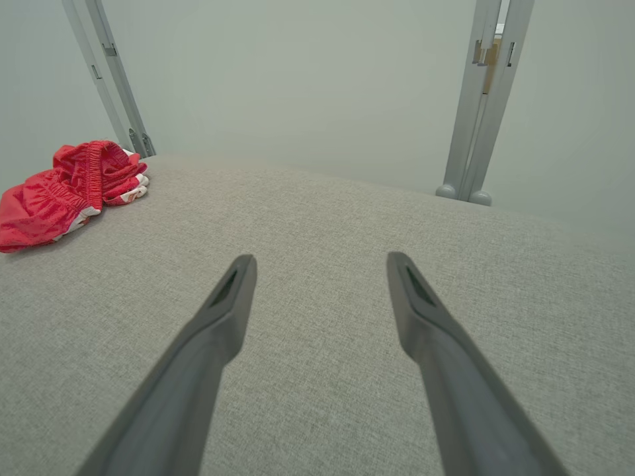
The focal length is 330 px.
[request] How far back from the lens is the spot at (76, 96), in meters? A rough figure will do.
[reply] 0.83 m
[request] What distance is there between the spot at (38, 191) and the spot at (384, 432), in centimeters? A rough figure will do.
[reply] 46 cm
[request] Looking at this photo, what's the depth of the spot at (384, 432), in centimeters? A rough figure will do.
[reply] 19 cm
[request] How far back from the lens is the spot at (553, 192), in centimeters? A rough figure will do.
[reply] 60 cm
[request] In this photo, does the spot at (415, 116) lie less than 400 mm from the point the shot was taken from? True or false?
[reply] False
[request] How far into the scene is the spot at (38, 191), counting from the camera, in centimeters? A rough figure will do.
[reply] 39 cm
